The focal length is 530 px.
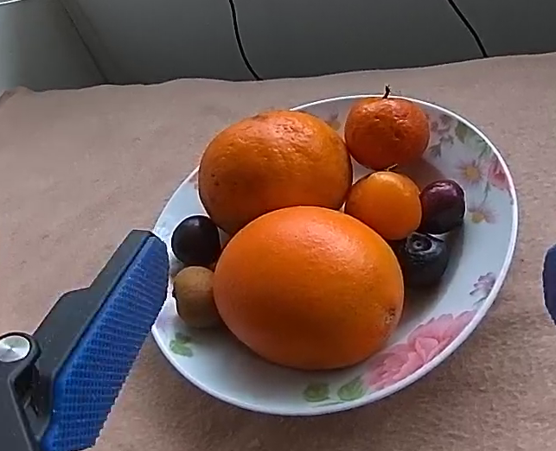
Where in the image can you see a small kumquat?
[384, 205]

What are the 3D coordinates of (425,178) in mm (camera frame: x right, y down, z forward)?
(72, -22, 253)

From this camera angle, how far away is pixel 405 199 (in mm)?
209

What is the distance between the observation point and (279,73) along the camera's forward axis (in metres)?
0.557

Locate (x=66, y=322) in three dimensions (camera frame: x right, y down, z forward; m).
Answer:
(-0.038, 0.019, 0.090)

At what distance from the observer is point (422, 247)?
0.217m

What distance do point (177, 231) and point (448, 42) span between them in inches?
13.09

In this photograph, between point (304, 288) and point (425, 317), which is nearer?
point (304, 288)

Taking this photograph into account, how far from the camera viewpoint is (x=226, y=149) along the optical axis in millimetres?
232

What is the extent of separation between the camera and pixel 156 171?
14.30 inches

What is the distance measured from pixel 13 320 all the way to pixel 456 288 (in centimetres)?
27.0

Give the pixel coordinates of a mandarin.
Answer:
(386, 131)

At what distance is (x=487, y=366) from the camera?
199 mm

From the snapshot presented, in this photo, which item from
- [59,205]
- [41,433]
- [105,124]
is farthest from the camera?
[105,124]

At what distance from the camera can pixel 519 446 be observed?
173mm

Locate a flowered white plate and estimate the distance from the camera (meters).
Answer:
(488, 244), 0.205 meters

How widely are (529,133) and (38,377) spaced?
0.875 ft

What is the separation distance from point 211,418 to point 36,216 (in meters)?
0.234

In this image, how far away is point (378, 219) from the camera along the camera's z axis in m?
0.213

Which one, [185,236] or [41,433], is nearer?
[41,433]
